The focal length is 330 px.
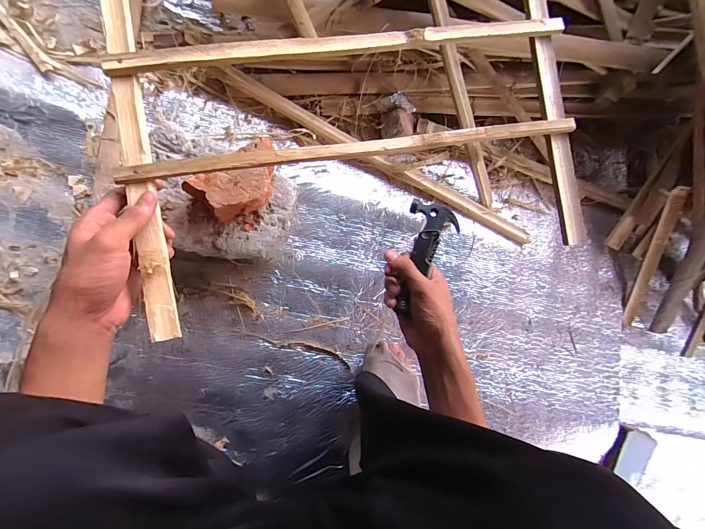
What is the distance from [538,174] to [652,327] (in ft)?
1.18

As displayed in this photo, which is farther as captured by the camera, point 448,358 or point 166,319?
point 448,358

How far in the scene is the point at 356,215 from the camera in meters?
0.54

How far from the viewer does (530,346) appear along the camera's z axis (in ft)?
1.85

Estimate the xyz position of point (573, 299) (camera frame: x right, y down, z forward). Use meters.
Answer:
(0.392, 0.062, 0.581)

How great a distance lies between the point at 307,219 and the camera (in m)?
0.53

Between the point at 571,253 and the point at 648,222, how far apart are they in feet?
0.42

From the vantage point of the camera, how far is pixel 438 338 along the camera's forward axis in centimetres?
37.5

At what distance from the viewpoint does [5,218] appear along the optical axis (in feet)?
1.51

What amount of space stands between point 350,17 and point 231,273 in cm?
41.2

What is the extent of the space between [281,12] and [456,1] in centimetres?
25.3

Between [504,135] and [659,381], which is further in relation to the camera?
[659,381]

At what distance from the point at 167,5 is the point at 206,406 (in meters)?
0.64

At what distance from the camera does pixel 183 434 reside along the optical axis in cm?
22.8

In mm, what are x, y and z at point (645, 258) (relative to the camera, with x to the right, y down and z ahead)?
(508, -10, 569)

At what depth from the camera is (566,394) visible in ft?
1.84

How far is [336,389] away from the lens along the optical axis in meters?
0.52

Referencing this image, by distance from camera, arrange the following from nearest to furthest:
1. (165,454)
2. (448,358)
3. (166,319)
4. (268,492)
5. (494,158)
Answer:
(165,454) → (166,319) → (448,358) → (268,492) → (494,158)

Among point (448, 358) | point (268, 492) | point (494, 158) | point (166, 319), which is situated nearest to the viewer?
point (166, 319)

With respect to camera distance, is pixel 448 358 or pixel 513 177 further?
pixel 513 177

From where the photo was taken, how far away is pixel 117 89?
32.8 cm

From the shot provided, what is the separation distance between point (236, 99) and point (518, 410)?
693 millimetres

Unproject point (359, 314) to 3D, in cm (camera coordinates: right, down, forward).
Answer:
(1.2, 8.2, 54.1)
